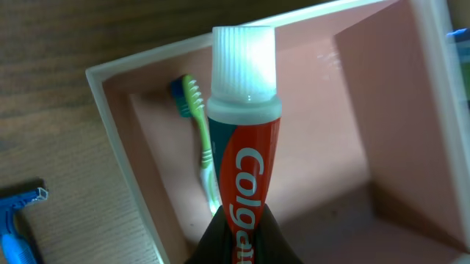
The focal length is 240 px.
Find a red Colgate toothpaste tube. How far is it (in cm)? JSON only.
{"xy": [244, 103], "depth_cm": 6.1}
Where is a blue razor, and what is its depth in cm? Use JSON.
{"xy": [9, 235], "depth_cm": 15.1}
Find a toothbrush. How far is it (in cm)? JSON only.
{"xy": [186, 94], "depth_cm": 16.8}
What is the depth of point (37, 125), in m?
0.17
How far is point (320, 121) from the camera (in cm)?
22.4
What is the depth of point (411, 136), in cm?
17.6
